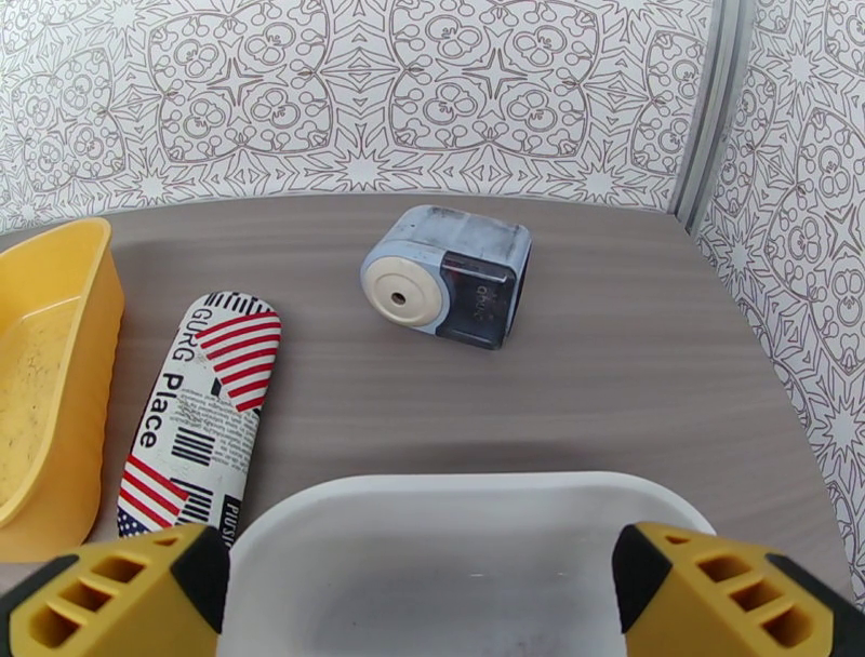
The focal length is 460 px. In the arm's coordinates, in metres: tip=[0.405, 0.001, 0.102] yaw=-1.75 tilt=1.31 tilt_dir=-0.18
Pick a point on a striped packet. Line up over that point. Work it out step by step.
Striped packet: pixel (200, 416)
Going straight down, the gripper lands at: (434, 627)
Gap right in the picture ≈ -0.105 m
Gap up in the picture ≈ 0.078 m
Picture right, in the arm's axes = (cos(yaw), sin(yaw)) = (cos(-1.75), sin(-1.75)) = (-0.178, -0.984)
Picture up, in the arm's axes = (-sin(yaw), cos(yaw)) = (0.984, -0.178)
Move = gap right × picture right + gap up × picture up = -0.105 × (-0.178, -0.984) + 0.078 × (0.984, -0.178) = (0.095, 0.089) m
New position = tip + move = (0.405, 0.001) + (0.095, 0.089) = (0.500, 0.090) m
Distance to move = √(0.095² + 0.089²) = 0.130 m
Lined up before the move (within 0.02 m)? 0.130 ≥ 0.02, so no
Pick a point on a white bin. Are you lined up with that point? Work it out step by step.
White bin: pixel (453, 563)
Going straight down, the gripper lands at: (434, 627)
Gap right in the picture ≈ 0.009 m
Gap up in the picture ≈ 0.026 m
Picture right, in the arm's axes = (cos(yaw), sin(yaw)) = (cos(-1.75), sin(-1.75)) = (-0.178, -0.984)
Picture up, in the arm's axes = (-sin(yaw), cos(yaw)) = (0.984, -0.178)
Move = gap right × picture right + gap up × picture up = 0.009 × (-0.178, -0.984) + 0.026 × (0.984, -0.178) = (0.024, -0.013) m
New position = tip + move = (0.405, 0.001) + (0.024, -0.013) = (0.429, -0.012) m
Distance to move = √(0.024² + (-0.013)²) = 0.027 m
Lined up (within 0.02 m)? 0.027 ≥ 0.02, so no
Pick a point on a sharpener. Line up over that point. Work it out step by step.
Sharpener: pixel (449, 277)
Going straight down, the gripper lands at: (434, 627)
Gap right in the picture ≈ 0.009 m
Gap up in the picture ≈ 0.161 m
Picture right, in the arm's axes = (cos(yaw), sin(yaw)) = (cos(-1.75), sin(-1.75)) = (-0.178, -0.984)
Picture up, in the arm's axes = (-sin(yaw), cos(yaw)) = (0.984, -0.178)
Move = gap right × picture right + gap up × picture up = 0.009 × (-0.178, -0.984) + 0.161 × (0.984, -0.178) = (0.157, -0.038) m
New position = tip + move = (0.405, 0.001) + (0.157, -0.038) = (0.562, -0.037) m
Distance to move = √(0.157² + (-0.038)²) = 0.162 m
Lined up before the move (within 0.02 m)? 0.162 ≥ 0.02, so no
